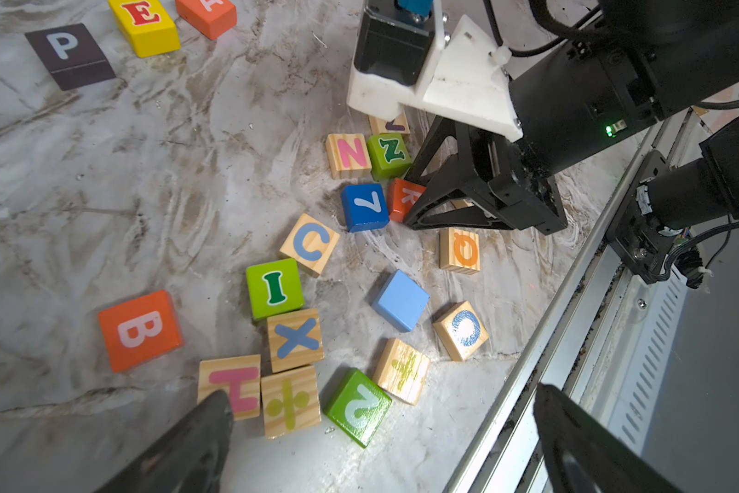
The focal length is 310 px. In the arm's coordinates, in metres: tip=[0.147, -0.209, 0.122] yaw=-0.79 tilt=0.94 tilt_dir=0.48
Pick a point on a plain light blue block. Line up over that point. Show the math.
Plain light blue block: pixel (402, 302)
Going straight down, the gripper lands at: (321, 389)
Gap right in the picture ≈ 0.051 m
Gap up in the picture ≈ 0.050 m
Picture right, in the arm's axes = (cos(yaw), sin(yaw)) = (cos(-0.79), sin(-0.79)) = (0.704, -0.710)
Picture up, in the arm's axes = (-sin(yaw), cos(yaw)) = (0.710, 0.704)
Move = gap right × picture right + gap up × picture up = 0.051 × (0.704, -0.710) + 0.050 × (0.710, 0.704) = (0.071, -0.001) m
Goal = tip + move = (0.147, -0.209) + (0.071, -0.001) = (0.218, -0.210) m
Length of the move = √(0.071² + (-0.001)²) = 0.071 m
Lined up to begin with (within 0.02 m)? 0.071 ≥ 0.02, so no
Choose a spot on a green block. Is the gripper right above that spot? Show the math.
Green block: pixel (359, 405)
Going straight down, the gripper lands at: (321, 389)
Gap right in the picture ≈ 0.023 m
Gap up in the picture ≈ -0.008 m
Picture right, in the arm's axes = (cos(yaw), sin(yaw)) = (cos(-0.79), sin(-0.79)) = (0.704, -0.710)
Picture up, in the arm's axes = (-sin(yaw), cos(yaw)) = (0.710, 0.704)
Move = gap right × picture right + gap up × picture up = 0.023 × (0.704, -0.710) + (-0.008) × (0.710, 0.704) = (0.011, -0.022) m
Goal = tip + move = (0.147, -0.209) + (0.011, -0.022) = (0.158, -0.231) m
Length of the move = √(0.011² + (-0.022)²) = 0.025 m
Lined up (within 0.02 m)? 0.025 ≥ 0.02, so no
